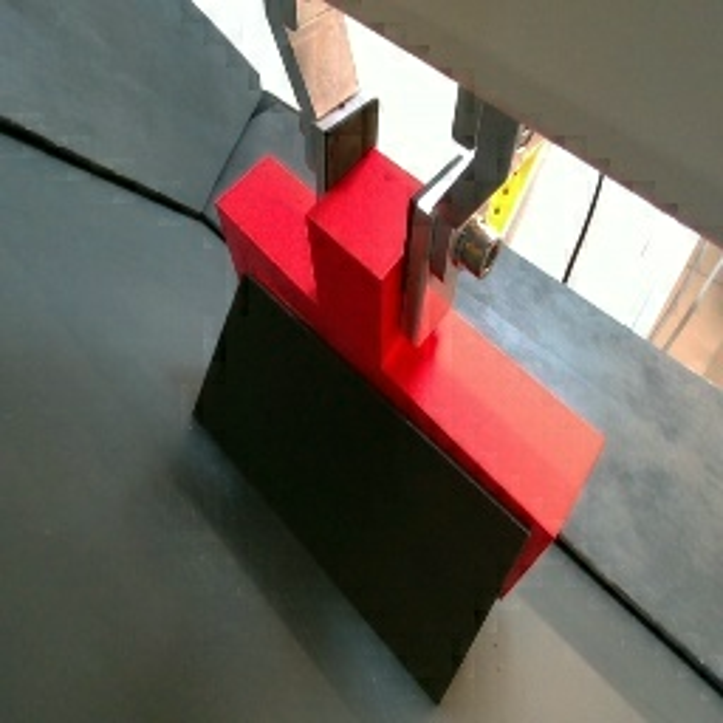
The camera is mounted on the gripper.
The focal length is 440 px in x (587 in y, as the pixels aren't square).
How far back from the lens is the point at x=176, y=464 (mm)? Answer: Around 147 mm
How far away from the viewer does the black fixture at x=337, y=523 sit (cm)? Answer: Around 14.6 cm
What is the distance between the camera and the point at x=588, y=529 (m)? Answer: Around 0.327 m
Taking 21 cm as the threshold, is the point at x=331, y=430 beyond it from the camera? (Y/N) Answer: N
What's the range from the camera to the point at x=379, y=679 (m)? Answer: Around 0.125 m
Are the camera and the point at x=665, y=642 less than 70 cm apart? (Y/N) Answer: Y
